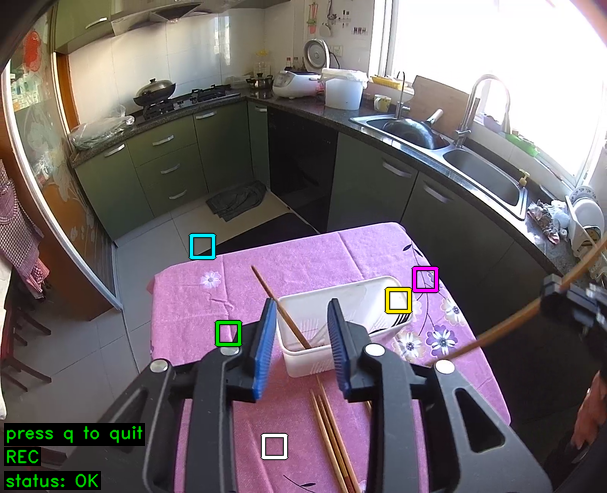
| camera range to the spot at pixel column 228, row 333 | 0.36 m. |
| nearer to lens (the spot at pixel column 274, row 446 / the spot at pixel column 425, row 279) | The spot at pixel column 274, row 446. |
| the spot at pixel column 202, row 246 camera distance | 1.46 m. |
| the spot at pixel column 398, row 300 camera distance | 0.24 m. |
